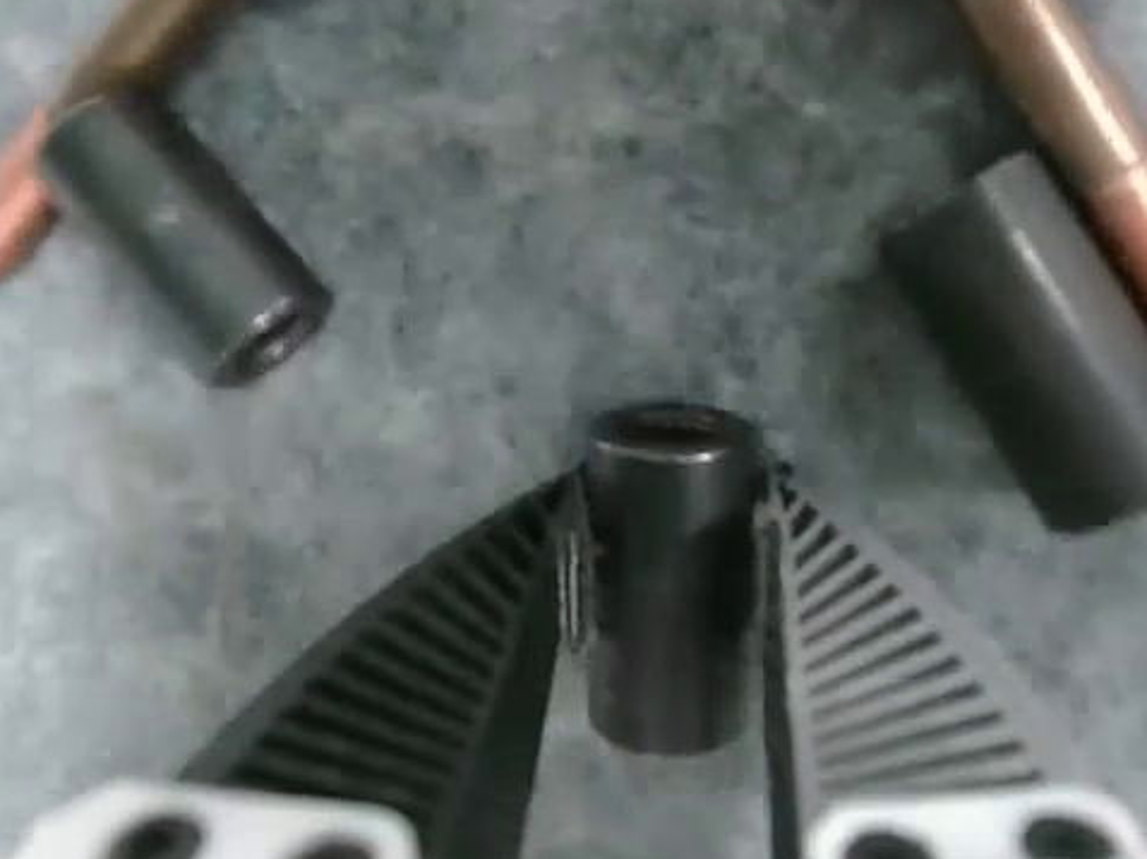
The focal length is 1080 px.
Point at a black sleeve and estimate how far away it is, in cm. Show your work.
Position in the image: (668, 632)
Endpoints: (674, 401), (674, 754)
Span in pixels = 754 - 401 = 353 px
Actual span ≈ 3.8 cm
Distance from the camera = focal length × actual span / span in pixels = 1080 × 3.8 / 353 = 11.6 cm
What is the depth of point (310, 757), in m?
0.086
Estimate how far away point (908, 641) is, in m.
0.097
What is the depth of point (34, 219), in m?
0.145
